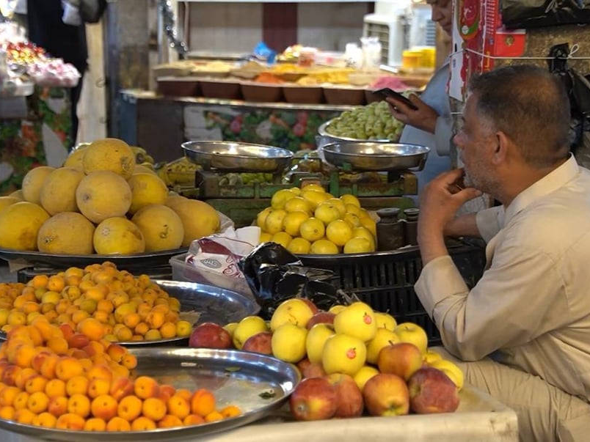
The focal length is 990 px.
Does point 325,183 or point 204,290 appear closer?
point 204,290

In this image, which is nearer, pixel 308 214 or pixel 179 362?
pixel 179 362

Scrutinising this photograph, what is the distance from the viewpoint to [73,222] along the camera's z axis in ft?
10.0

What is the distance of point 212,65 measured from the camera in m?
8.49

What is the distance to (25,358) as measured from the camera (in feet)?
6.44

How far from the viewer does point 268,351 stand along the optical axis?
220cm

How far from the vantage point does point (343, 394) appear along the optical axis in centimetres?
199

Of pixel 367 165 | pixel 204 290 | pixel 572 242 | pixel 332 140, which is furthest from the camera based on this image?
pixel 332 140

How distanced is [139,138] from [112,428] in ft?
21.3

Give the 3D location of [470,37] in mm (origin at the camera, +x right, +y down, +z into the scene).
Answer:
(662, -691, 3714)

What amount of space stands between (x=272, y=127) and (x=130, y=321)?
521cm

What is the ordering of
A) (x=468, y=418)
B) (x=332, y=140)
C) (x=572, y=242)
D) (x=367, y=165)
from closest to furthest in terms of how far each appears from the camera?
(x=468, y=418)
(x=572, y=242)
(x=367, y=165)
(x=332, y=140)

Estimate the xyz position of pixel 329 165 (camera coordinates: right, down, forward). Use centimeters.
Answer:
(14, -22, 396)

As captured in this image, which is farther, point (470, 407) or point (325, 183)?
point (325, 183)

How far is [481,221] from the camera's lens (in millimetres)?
3045

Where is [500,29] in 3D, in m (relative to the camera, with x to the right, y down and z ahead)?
(0.72, -0.68, 3.48)

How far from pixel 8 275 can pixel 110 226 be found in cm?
403

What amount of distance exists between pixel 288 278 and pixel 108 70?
719cm

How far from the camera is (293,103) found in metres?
7.60

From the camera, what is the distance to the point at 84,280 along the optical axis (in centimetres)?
261

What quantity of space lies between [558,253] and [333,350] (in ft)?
2.25

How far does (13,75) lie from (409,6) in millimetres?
4045

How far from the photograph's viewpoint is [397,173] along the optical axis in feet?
12.4
